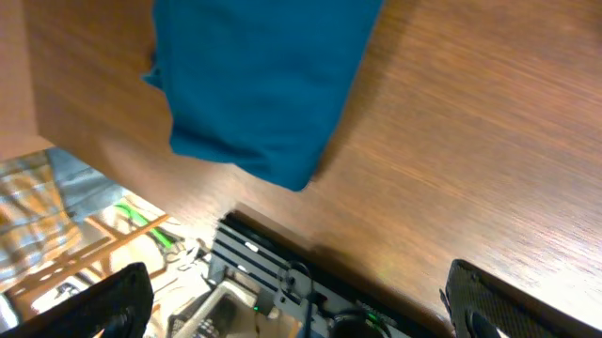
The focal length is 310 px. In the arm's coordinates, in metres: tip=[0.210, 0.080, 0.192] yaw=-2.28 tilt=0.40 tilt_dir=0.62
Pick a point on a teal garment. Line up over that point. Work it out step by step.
Teal garment: pixel (258, 60)
Where the gripper would land: (389, 133)
Offset right in the image ≈ -0.102 m
Offset up in the image ≈ 0.061 m
Image right, in the arm's axes = (cos(yaw), sin(yaw)) = (cos(-2.28), sin(-2.28)) = (-0.651, -0.759)
Image up, in the arm's axes = (-sin(yaw), cos(yaw)) = (0.759, -0.651)
Move = offset right × image right + offset up × image up = -0.102 × (-0.651, -0.759) + 0.061 × (0.759, -0.651) = (0.113, 0.038) m
Target = tip + move = (0.210, 0.080) + (0.113, 0.038) = (0.323, 0.118) m
Length of the move = √(0.113² + 0.038²) = 0.119 m
Already lined up (within 0.02 m)? 0.119 ≥ 0.02, so no
